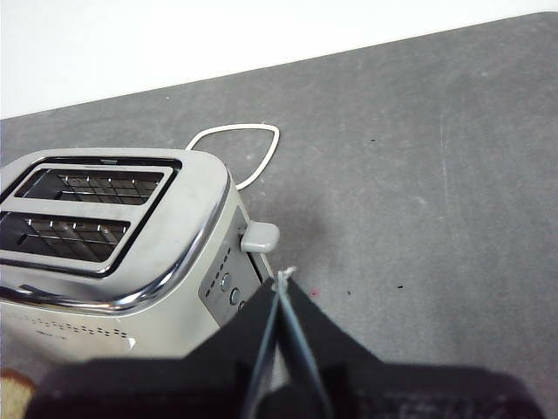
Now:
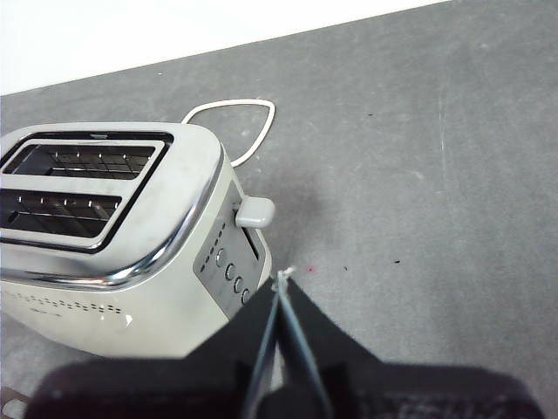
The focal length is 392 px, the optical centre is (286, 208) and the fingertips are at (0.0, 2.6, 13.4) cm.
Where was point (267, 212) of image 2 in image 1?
[272, 237]
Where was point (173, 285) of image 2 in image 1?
[179, 310]
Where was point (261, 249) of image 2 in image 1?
[265, 273]
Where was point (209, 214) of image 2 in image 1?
[216, 239]
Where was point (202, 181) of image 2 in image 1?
[209, 207]
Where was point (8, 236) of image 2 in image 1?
[16, 258]
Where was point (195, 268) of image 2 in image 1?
[201, 293]
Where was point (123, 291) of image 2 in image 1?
[130, 315]
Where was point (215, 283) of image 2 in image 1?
[220, 307]
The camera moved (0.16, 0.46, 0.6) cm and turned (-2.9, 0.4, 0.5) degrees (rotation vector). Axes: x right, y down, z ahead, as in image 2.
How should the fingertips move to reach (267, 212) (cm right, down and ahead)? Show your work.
Same point in image 1: (272, 237)
Lens distortion: small
Without the rotation = (272, 237) rotated by (2.9, -0.4, -0.5) degrees = (269, 217)
Parallax in y = 217 − 212 = 5 px, too small to triangulate
Depth ≈ 31.1 cm
Right of the camera = (x − centre x) × depth ÷ focal length = (267 − 286) × 31.1 ÷ 392 = -1.5 cm
Down from the camera = (y − centre y) × depth ÷ focal length = (212 − 208) × 31.1 ÷ 392 = 0.3 cm
From the fingertips = (right, down, depth) − fingertips = (-1.5, 0.3, 31.1) − (0.0, 2.6, 13.4) = (-1.5, -2.3, 17.7) cm
Between the fingers? no
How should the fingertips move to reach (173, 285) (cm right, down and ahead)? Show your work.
Same point in image 1: (179, 310)
Lens distortion: small
Without the rotation = (179, 310) rotated by (2.9, -0.4, -0.5) degrees = (178, 290)
Parallax in x = 178 − 173 = 5 px, too small to triangulate
Depth ≈ 25.8 cm
Right of the camera = (x − centre x) × depth ÷ focal length = (173 − 286) × 25.8 ÷ 392 = -7.4 cm
Down from the camera = (y − centre y) × depth ÷ focal length = (285 − 208) × 25.8 ÷ 392 = 5.1 cm
From the fingertips = (right, down, depth) − fingertips = (-7.4, 5.1, 25.8) − (0.0, 2.6, 13.4) = (-7.4, 2.5, 12.4) cm
Between the fingers? no
